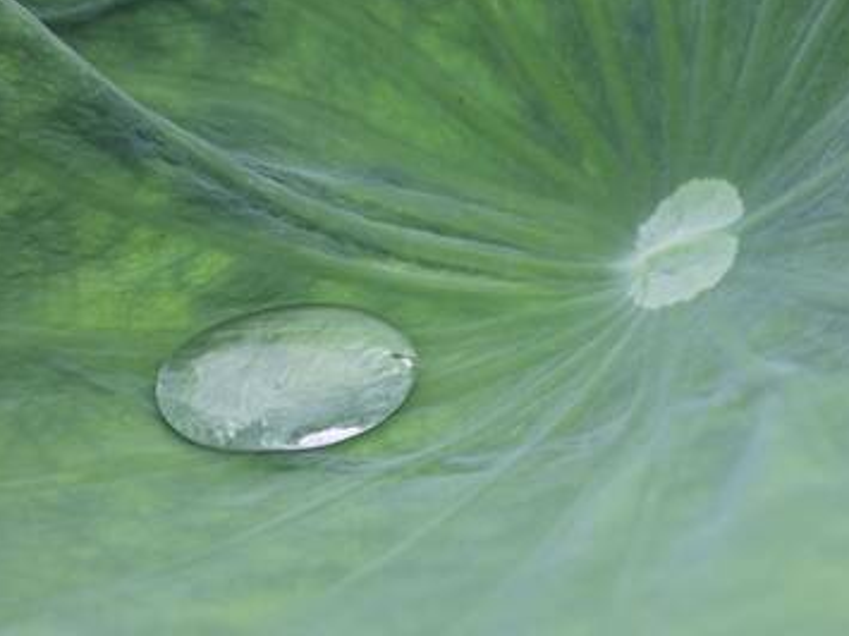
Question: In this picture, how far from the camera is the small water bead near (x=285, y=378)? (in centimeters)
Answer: Approximately 29.2cm.

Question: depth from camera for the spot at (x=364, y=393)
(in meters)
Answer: Approximately 0.290m.

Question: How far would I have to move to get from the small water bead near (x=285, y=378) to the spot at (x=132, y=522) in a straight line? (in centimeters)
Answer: Approximately 2.4cm.

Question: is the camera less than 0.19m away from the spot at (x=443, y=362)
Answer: No.

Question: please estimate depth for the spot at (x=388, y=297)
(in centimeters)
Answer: Approximately 30.4cm.

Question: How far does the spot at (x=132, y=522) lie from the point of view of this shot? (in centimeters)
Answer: Approximately 27.7cm.

